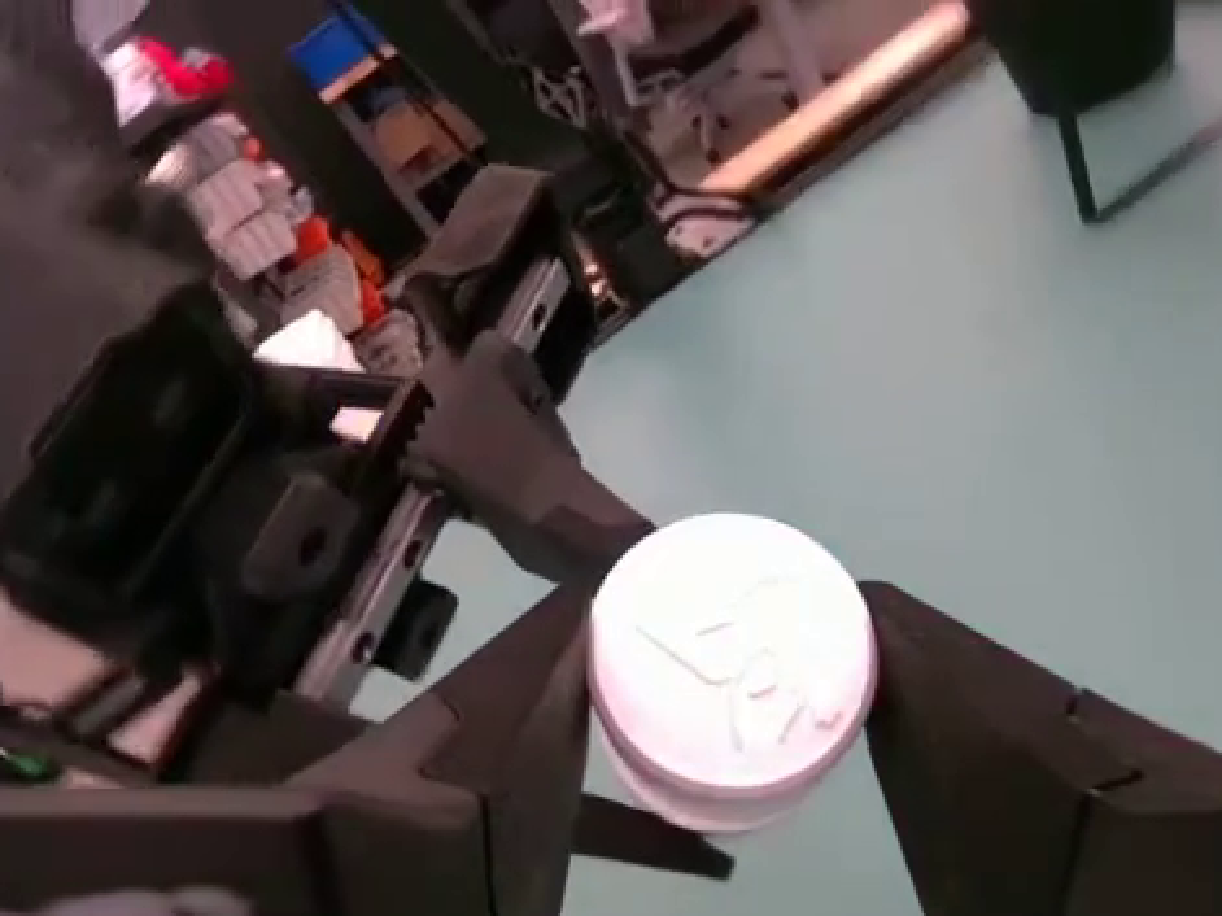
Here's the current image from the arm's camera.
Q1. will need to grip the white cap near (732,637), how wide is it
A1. 1.2 in

